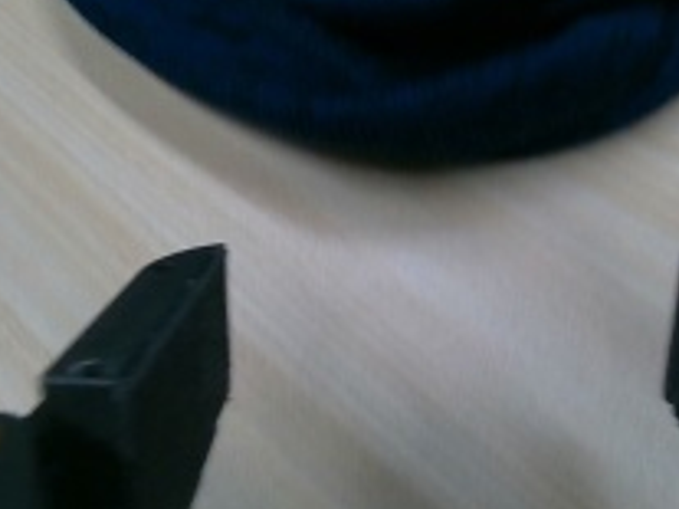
How much distance lies between pixel (365, 346) and pixel (168, 41), point to point?
(A) 0.12 m
(B) 0.08 m
(C) 0.18 m
(B) 0.08 m
What distance separates pixel (670, 398) from pixel (667, 494)? No need to be exact.
0.04 m
Quick one: depth of pixel (34, 185)?
(A) 0.17 m
(B) 0.04 m
(C) 0.08 m
(A) 0.17 m
Report the depth value at pixel (365, 346).
(A) 0.14 m
(B) 0.30 m
(A) 0.14 m
Does the camera see pixel (667, 494) from a shorter distance than pixel (444, 297)?
(A) Yes
(B) No
(A) Yes
Is it the case that pixel (670, 398) is closer to the camera than pixel (168, 41)?
(A) Yes
(B) No
(A) Yes
How distant is pixel (444, 297) from pixel (34, 185)?
(A) 0.03 m
(B) 0.06 m
(C) 0.10 m
(C) 0.10 m
